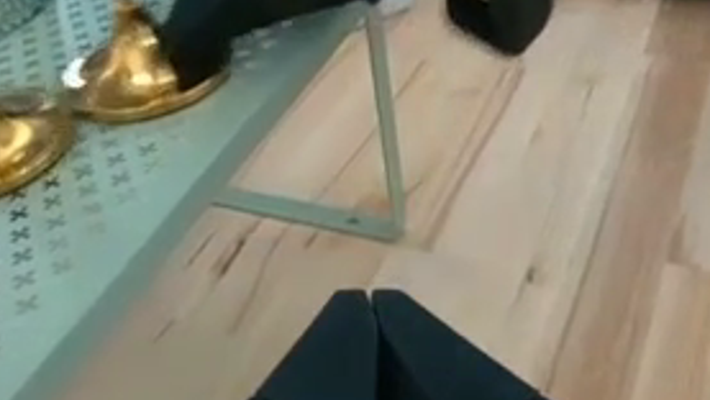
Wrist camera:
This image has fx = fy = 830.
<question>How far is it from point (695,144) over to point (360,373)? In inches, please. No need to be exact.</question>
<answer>18 inches</answer>
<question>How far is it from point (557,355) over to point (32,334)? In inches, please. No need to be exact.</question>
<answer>10 inches</answer>
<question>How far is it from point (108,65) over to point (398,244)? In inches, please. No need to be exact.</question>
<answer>8 inches</answer>
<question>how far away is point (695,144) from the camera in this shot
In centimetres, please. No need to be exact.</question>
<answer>50 centimetres</answer>
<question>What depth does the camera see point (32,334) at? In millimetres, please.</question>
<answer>218 millimetres</answer>
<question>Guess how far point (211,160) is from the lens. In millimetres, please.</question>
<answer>271 millimetres</answer>
